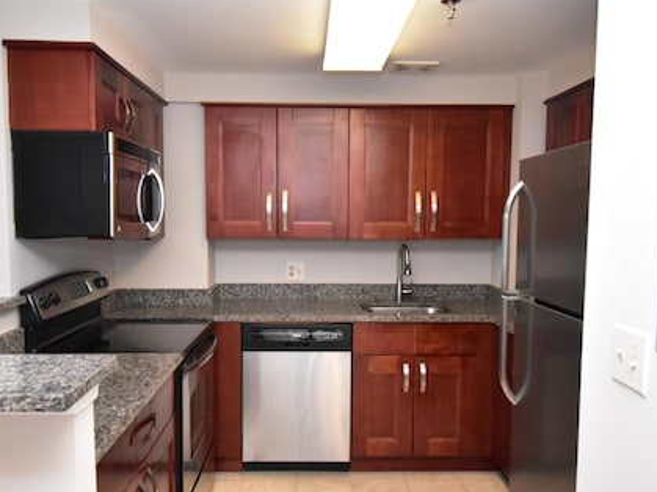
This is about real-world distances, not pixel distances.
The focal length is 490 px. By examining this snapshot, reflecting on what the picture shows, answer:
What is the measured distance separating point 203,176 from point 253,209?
1.25 feet

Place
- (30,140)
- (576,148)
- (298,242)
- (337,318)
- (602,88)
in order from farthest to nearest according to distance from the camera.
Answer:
(298,242) → (337,318) → (30,140) → (576,148) → (602,88)

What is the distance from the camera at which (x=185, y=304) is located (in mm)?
3022

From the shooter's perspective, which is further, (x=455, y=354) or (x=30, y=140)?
(x=455, y=354)

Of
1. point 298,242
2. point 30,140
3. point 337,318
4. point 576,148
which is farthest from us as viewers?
point 298,242

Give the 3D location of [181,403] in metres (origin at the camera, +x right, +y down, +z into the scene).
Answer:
(-0.61, 0.66, 2.00)

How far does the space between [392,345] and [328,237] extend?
758mm

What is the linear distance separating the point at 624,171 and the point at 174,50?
7.40ft

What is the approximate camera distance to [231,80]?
297 cm

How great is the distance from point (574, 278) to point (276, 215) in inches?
73.9

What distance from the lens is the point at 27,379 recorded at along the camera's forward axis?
810 mm

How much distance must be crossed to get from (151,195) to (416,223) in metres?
1.54

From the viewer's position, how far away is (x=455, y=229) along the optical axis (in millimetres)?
3063

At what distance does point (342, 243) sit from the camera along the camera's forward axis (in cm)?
331

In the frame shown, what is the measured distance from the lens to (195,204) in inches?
119

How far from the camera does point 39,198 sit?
1935 millimetres

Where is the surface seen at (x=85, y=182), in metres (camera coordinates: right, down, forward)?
(-0.98, -0.25, 1.96)

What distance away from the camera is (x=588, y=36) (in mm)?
2414

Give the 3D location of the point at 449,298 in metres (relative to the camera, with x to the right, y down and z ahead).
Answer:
(0.81, 0.36, 3.33)

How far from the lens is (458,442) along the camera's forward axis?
282 cm

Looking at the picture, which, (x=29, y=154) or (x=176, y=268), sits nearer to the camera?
(x=29, y=154)

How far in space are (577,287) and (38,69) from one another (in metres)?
2.09

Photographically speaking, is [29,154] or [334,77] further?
[334,77]
